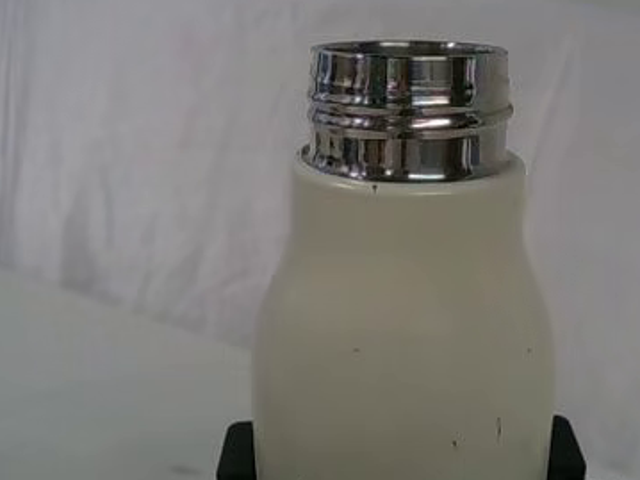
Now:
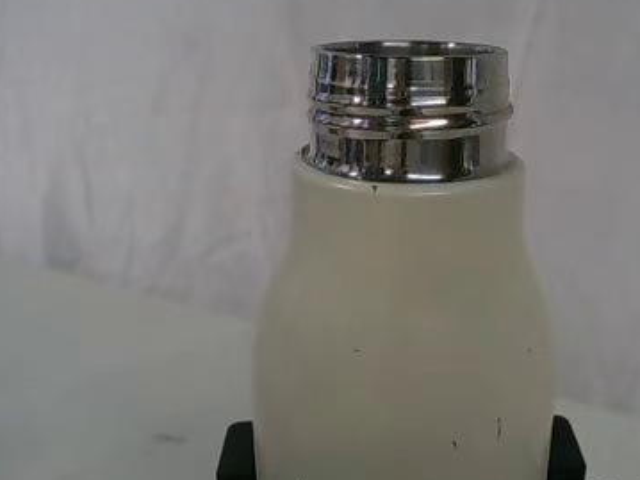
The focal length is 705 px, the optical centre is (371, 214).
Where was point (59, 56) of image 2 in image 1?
[94, 84]
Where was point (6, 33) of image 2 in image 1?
[43, 58]
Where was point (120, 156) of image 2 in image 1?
[144, 185]
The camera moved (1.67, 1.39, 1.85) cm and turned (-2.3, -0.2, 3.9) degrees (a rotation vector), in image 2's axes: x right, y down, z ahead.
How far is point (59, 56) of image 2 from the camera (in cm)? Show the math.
In image 1: (94, 84)
Lens distortion: small
Without the rotation = (94, 84) rotated by (2.3, 0.2, -3.9) degrees = (85, 74)
Parallax in x = 85 − 59 = 26 px
Pixels from centre = 85 − 371 = -286 px
Depth = (focal length × move right − pixels from centre × move ahead) / parallax = (705 × 1.67 − (-286) × 1.85) / 26 = (1177.35 − (-529.1)) / 26 = 1706.45 / 26 = 65.6 cm
